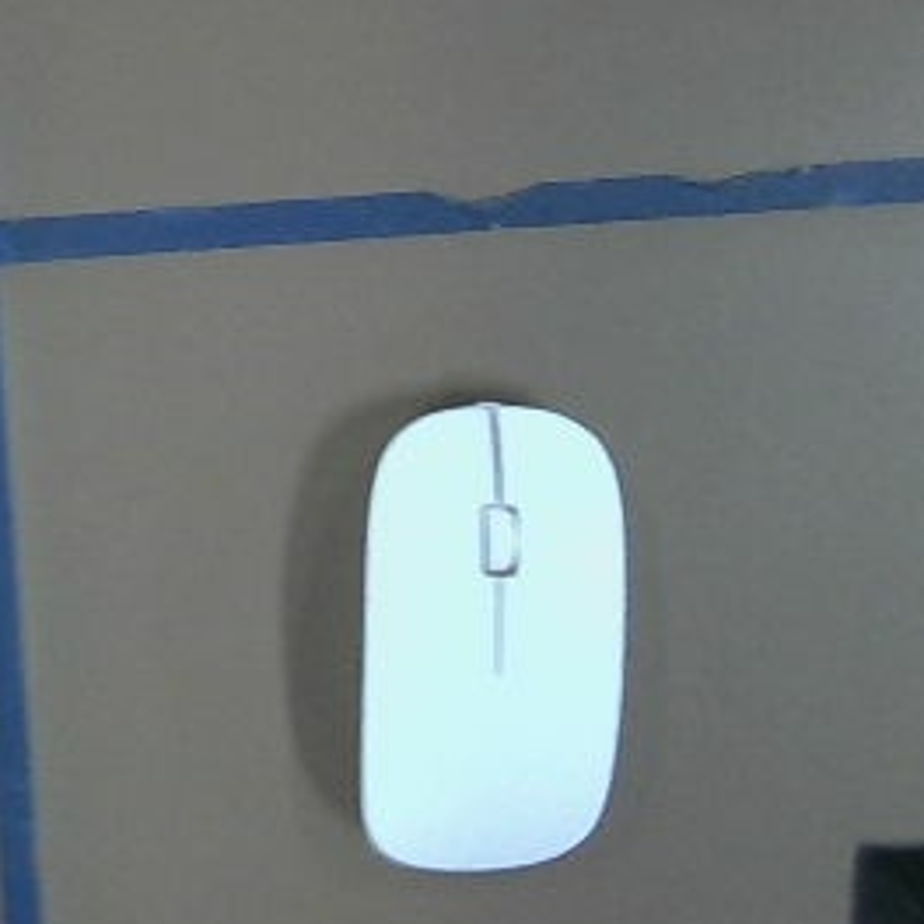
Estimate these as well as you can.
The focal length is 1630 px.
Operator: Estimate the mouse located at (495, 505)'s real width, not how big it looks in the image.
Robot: The mouse located at (495, 505) has a width of 5.8 cm.
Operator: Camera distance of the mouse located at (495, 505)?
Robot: The mouse located at (495, 505) has a depth from the camera of 35.7 cm.
